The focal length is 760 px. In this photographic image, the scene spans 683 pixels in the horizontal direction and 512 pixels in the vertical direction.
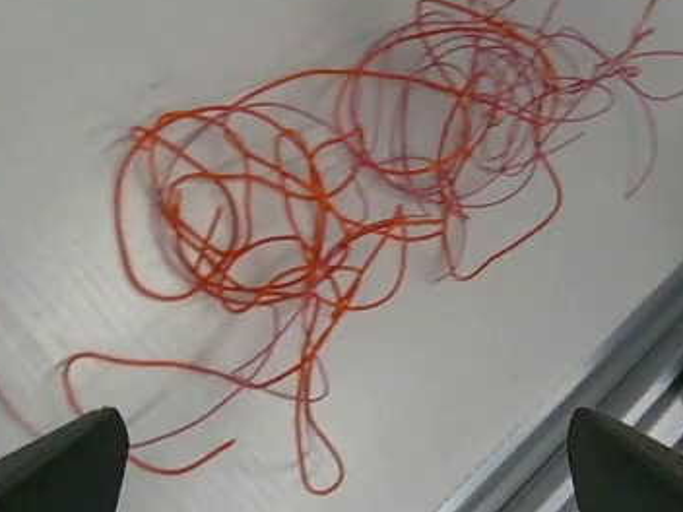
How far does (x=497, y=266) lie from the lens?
0.38 meters

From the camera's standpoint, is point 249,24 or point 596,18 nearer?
point 249,24

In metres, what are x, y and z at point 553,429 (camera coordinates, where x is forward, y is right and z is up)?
(0.390, 0.109, -0.091)

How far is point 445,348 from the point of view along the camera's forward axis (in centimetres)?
36.2

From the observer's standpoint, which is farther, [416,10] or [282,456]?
[416,10]

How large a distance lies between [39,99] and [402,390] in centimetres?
19.5

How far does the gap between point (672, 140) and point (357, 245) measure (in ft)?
0.73

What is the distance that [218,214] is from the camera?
1.043 feet

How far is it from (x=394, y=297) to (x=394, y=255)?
20 millimetres

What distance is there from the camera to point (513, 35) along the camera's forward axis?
401mm

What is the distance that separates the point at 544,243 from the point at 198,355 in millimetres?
193

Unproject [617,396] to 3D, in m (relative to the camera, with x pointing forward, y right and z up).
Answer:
(0.413, 0.151, -0.078)

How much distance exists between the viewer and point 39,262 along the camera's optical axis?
284 millimetres

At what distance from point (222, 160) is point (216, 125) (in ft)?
0.05

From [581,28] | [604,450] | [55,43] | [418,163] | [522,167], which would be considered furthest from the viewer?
[581,28]

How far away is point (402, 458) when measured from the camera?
34.6cm

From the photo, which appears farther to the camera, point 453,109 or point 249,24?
point 453,109

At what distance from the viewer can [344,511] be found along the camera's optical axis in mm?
329

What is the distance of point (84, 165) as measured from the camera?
0.30 metres

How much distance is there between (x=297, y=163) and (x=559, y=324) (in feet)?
0.54

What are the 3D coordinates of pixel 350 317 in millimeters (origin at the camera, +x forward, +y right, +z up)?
(341, 2, -28)

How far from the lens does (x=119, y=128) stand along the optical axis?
0.30 m

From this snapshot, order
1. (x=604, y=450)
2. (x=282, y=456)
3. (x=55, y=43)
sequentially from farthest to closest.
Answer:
1. (x=282, y=456)
2. (x=55, y=43)
3. (x=604, y=450)
